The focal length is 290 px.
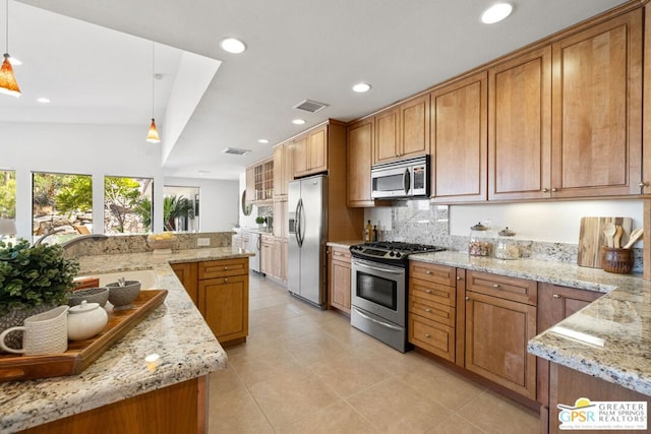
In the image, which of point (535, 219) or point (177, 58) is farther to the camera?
point (177, 58)

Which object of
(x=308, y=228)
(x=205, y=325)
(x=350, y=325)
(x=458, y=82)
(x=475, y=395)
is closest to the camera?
(x=205, y=325)

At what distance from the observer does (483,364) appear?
2.08m

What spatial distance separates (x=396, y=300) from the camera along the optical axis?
2703 mm

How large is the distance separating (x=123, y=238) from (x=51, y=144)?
4.94 m

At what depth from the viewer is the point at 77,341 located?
0.77 m

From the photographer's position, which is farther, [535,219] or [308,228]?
[308,228]

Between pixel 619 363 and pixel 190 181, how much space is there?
406 inches

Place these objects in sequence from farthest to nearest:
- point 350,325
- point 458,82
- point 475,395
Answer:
1. point 350,325
2. point 458,82
3. point 475,395

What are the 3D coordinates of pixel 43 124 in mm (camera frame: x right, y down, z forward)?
(-5553, -1821, 5676)

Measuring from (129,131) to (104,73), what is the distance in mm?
2597

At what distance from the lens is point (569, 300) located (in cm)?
168

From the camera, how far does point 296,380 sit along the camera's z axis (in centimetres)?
221

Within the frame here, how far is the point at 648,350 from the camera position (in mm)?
791

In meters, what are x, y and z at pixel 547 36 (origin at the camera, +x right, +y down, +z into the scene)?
(1.52, -1.23, 1.97)

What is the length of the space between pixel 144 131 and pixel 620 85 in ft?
25.5

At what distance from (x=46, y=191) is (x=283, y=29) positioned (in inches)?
260

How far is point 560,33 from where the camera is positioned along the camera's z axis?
1921 millimetres

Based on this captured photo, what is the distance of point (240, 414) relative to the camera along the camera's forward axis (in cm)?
183

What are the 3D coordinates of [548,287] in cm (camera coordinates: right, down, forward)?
(137, 43, 177)

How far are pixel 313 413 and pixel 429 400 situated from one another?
80 cm

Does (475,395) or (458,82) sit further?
(458,82)

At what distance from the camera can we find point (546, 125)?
201 centimetres
